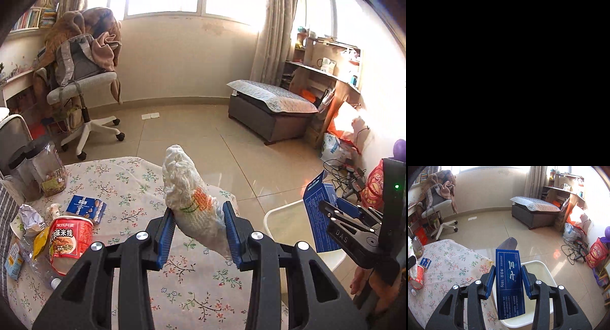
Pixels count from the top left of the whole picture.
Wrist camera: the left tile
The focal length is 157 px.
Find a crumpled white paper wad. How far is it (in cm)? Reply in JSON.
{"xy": [189, 200], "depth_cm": 10.3}
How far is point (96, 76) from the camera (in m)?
0.64
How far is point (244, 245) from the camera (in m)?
0.07
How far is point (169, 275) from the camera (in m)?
0.21
